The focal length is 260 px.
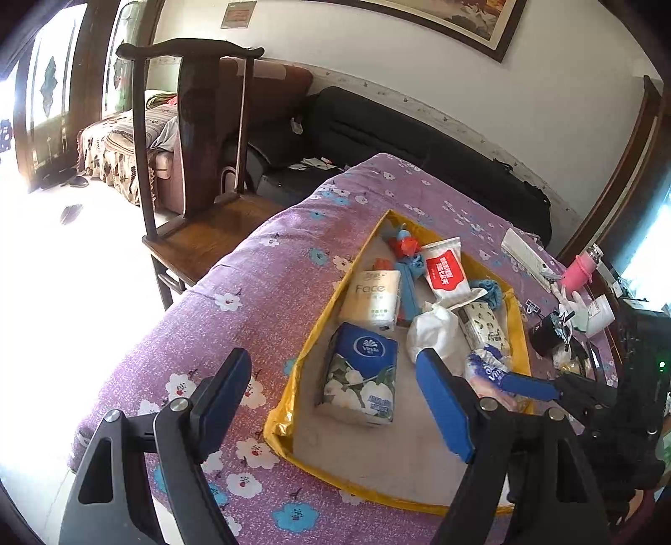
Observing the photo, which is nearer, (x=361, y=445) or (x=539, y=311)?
(x=361, y=445)

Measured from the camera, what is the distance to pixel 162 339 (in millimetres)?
157

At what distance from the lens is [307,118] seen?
139.5 cm

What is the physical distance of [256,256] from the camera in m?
0.250

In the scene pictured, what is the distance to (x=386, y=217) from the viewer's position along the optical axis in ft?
1.111

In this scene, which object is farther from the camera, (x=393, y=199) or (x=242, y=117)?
(x=242, y=117)

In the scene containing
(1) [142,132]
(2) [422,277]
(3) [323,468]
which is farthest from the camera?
(1) [142,132]

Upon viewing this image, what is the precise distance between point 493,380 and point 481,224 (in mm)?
513

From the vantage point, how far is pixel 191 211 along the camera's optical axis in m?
0.654

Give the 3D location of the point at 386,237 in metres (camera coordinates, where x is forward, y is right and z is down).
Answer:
(0.339, 0.070, -0.060)

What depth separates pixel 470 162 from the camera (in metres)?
1.322

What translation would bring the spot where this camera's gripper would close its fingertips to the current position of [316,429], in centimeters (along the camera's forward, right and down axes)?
(2.9, -1.2, 6.9)

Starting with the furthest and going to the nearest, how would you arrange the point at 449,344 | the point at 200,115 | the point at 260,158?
the point at 260,158, the point at 200,115, the point at 449,344

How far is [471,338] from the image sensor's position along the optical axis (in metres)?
0.263

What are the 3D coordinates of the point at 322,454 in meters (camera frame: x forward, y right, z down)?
(0.148, -0.008, 0.118)

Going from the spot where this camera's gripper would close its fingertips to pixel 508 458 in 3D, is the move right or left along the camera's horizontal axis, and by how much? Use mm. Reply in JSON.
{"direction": "right", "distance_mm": 47}

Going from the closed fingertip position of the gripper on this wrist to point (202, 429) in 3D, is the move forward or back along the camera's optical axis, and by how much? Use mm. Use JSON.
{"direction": "back", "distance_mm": 68}

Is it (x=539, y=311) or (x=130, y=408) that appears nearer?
(x=130, y=408)

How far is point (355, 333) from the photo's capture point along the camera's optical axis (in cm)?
19.9

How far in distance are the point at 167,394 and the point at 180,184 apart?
135.3 cm

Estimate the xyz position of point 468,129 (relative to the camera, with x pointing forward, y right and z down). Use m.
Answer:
(1.347, 0.906, -1.031)

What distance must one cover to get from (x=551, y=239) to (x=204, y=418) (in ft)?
7.300

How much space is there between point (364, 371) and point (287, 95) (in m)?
1.645

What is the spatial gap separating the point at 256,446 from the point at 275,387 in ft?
0.152

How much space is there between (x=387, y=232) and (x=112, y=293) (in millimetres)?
1187

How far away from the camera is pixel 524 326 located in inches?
13.68

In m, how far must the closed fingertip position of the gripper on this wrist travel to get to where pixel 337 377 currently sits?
0.048
